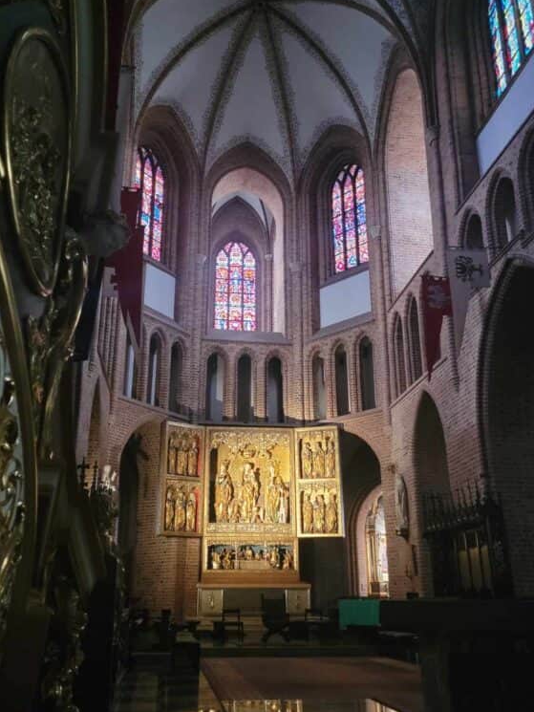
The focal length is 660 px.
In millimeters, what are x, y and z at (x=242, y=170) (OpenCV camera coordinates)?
(-903, -6684, 23674)

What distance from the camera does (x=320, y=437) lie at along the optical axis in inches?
742

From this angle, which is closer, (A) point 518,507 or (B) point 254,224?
(A) point 518,507

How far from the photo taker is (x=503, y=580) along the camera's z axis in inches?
417

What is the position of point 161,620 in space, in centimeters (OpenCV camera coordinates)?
(-221, 556, 1386)

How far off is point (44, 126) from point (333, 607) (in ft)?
60.1

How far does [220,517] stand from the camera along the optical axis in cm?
1818

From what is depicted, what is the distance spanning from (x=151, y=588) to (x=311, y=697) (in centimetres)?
1198

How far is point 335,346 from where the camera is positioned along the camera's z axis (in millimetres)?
20352

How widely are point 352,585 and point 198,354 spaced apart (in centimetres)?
845

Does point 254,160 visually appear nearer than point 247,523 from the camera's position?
No

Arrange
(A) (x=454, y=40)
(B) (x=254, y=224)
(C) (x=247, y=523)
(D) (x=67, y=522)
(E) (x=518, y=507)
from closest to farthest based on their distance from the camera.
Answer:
(D) (x=67, y=522), (E) (x=518, y=507), (A) (x=454, y=40), (C) (x=247, y=523), (B) (x=254, y=224)

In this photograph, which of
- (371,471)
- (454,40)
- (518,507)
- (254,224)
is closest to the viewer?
(518,507)

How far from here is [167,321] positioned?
19674 millimetres

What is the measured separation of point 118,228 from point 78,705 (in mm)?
2137

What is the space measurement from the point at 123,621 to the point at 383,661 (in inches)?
169

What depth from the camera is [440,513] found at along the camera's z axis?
13.4 m

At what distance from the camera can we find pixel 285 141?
22.9m

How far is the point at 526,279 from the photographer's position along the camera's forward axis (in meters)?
11.3

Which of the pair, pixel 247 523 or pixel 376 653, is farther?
pixel 247 523

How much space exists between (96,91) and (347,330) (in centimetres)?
1824

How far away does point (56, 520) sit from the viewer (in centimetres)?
209

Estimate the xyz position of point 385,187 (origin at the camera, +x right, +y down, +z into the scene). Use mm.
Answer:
(3469, -4938, 19430)
